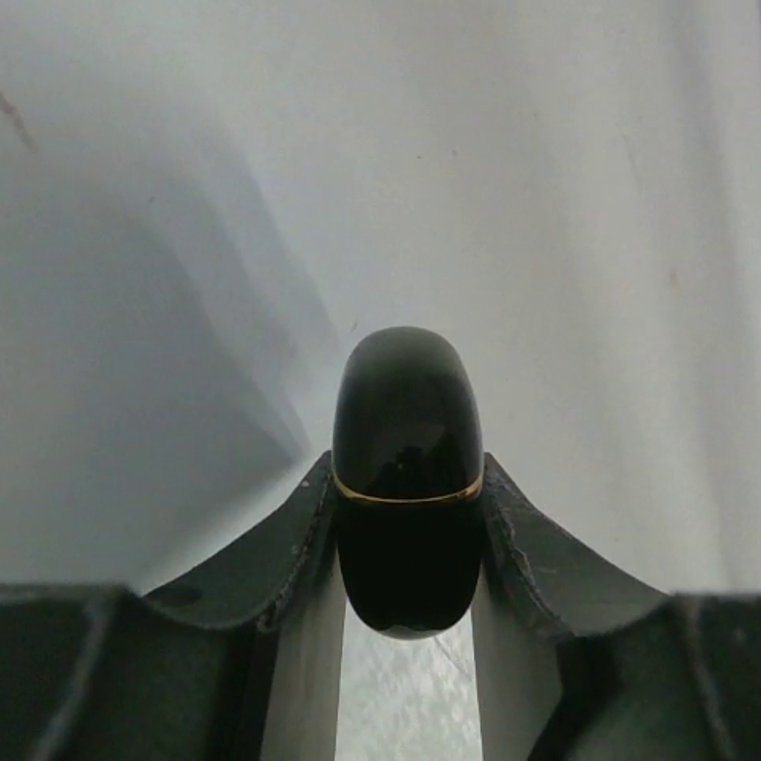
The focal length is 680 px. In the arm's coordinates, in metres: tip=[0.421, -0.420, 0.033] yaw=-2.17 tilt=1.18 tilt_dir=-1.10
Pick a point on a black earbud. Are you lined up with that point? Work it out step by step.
Black earbud: pixel (405, 424)
Spot straight below the gripper: (350, 466)
Error right in the image ≈ -0.045 m (measured parallel to the ground, though from here the point appears right of the landing spot)
Error up in the image ≈ 0.009 m
Image right, in the arm's axes = (cos(yaw), sin(yaw)) = (cos(-2.17), sin(-2.17)) = (-0.564, -0.826)
Image up, in the arm's axes = (-sin(yaw), cos(yaw)) = (0.826, -0.564)
Move = error right × image right + error up × image up = -0.045 × (-0.564, -0.826) + 0.009 × (0.826, -0.564) = (0.033, 0.032) m
Target = tip + move = (0.421, -0.420) + (0.033, 0.032) = (0.454, -0.388) m
Length of the move = √(0.033² + 0.032²) = 0.046 m
Lined up (within 0.02 m)? 0.046 ≥ 0.02, so no
